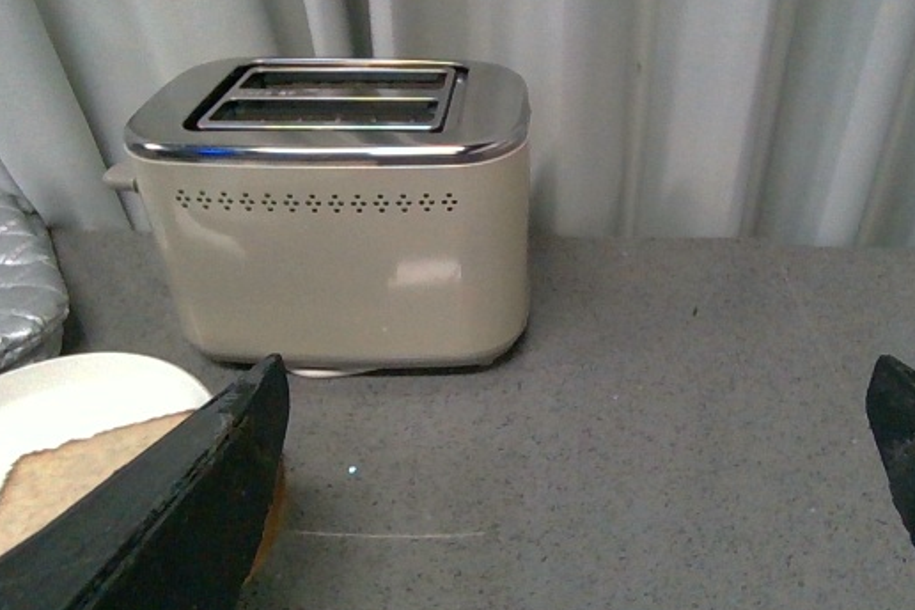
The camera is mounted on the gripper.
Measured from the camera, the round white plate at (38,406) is 42.5 cm away.
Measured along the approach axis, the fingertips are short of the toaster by 28.5 cm.
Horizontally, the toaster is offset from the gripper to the left.
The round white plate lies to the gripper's left.
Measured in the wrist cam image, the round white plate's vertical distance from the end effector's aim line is 24.3 cm down.
